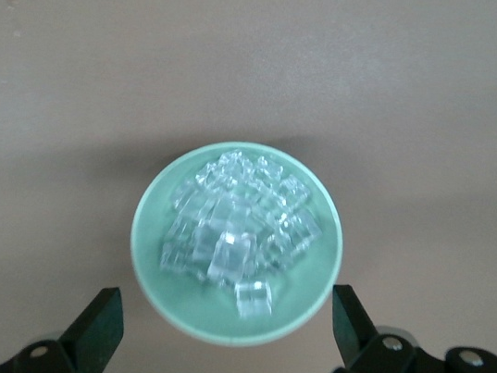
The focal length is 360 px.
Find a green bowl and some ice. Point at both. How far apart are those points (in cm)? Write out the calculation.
Green bowl: at (200, 309), depth ≈ 24.5 cm
Ice: at (254, 292), depth ≈ 24.9 cm
Offset across the image ≈ 3.8 cm
Depth offset = 24.9 − 24.5 = 0.4 cm
Distance = √(offset across the image² + depth offset²) = √(3.8² + 0.4²) = 3.8 cm
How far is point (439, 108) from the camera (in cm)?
25.9
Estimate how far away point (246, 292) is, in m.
0.250
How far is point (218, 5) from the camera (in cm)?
25.1
